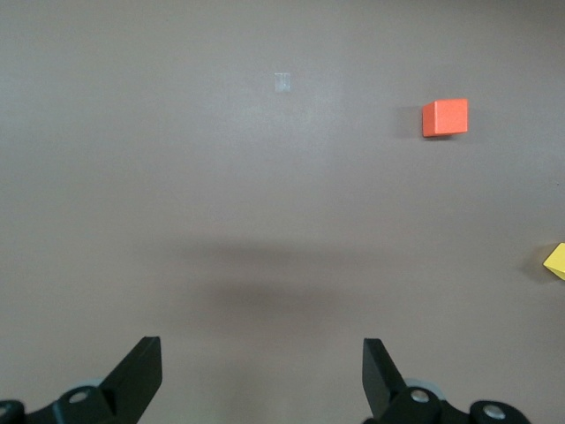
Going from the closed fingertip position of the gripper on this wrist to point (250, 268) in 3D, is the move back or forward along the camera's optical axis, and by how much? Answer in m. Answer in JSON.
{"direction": "forward", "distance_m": 0.423}

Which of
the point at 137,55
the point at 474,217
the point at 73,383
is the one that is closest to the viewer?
the point at 137,55

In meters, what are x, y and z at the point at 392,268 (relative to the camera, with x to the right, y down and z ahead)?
(0.184, 0.091, 0.587)

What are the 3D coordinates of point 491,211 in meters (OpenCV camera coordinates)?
(0.348, -0.007, 0.573)

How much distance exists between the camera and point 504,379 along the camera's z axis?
0.618 metres

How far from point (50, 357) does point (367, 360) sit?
684mm

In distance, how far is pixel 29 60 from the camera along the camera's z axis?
1.765 ft

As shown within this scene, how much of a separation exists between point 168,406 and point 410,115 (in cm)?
66.6

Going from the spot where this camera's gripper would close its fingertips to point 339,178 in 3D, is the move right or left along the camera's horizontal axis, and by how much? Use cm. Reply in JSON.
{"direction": "right", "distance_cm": 10.0}

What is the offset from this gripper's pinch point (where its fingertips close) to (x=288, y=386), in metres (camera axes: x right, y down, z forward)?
(0.016, 0.248, 0.455)

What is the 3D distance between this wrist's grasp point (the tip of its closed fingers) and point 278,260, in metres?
0.421

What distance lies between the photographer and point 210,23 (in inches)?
20.89

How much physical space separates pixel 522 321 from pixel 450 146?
1.112 feet

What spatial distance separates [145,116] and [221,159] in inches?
5.51

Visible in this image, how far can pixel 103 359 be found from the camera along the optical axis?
2.005 ft

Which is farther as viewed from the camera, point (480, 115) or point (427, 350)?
point (427, 350)

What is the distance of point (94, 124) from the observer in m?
0.552

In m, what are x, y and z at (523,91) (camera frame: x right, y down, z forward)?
(0.384, -0.200, 0.545)

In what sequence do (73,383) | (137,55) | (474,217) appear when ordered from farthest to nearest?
(73,383) → (474,217) → (137,55)

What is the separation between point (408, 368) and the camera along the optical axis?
0.614 m

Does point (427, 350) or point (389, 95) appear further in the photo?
point (427, 350)

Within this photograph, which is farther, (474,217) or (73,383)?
(73,383)

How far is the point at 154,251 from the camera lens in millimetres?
583

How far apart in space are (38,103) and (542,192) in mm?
842

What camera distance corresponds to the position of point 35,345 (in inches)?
23.91

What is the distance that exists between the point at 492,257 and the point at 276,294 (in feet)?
1.236

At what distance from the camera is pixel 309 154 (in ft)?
1.836
